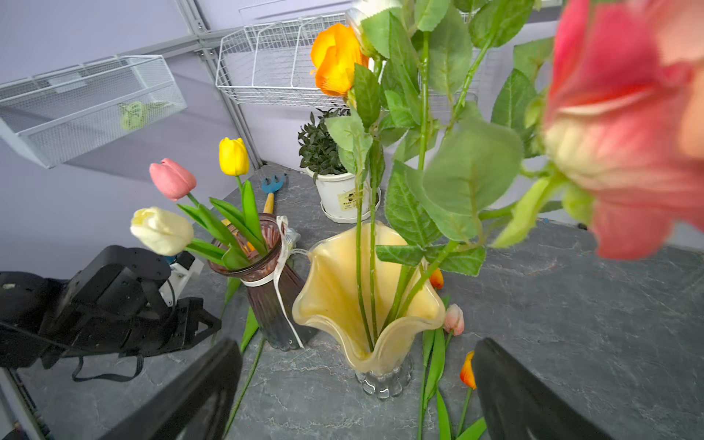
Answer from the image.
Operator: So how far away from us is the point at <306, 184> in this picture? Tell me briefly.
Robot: 31.1 inches or so.
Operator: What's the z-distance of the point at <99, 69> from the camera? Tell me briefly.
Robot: About 20.8 inches.
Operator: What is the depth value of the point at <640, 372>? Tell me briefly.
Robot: Roughly 13.5 inches from the viewpoint.
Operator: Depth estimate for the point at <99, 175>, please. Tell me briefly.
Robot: About 22.5 inches.
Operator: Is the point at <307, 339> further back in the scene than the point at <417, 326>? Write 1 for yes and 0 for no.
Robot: 1
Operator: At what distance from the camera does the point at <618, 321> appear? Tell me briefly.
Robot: 15.4 inches from the camera.
